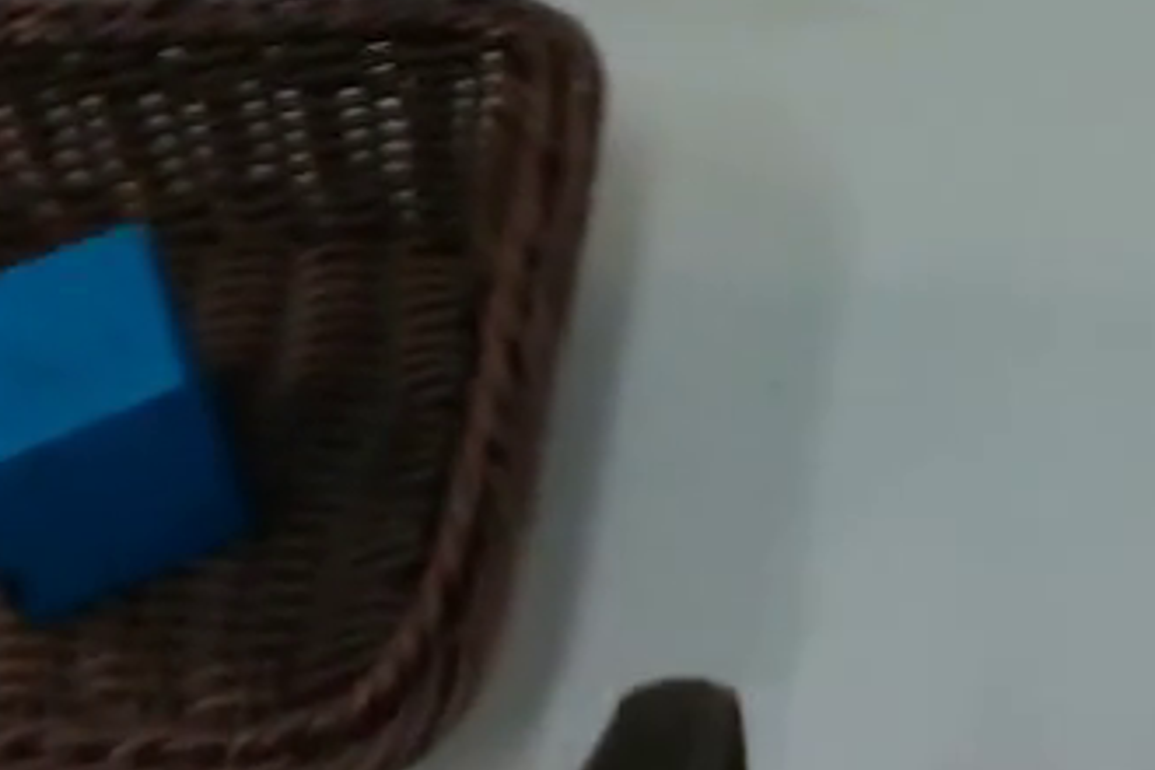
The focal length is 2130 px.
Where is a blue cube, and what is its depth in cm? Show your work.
Location: (61, 400)
Edges: (8, 271), (123, 586)
Span in the image = √((123 - 8)² + (586 - 271)²) = 335 px
Actual span ≈ 6.9 cm
Depth = focal length × actual span / span in the image = 2130 × 6.9 / 335 = 43.9 cm
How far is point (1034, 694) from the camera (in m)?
0.427
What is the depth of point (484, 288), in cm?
49.1
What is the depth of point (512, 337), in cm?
41.6
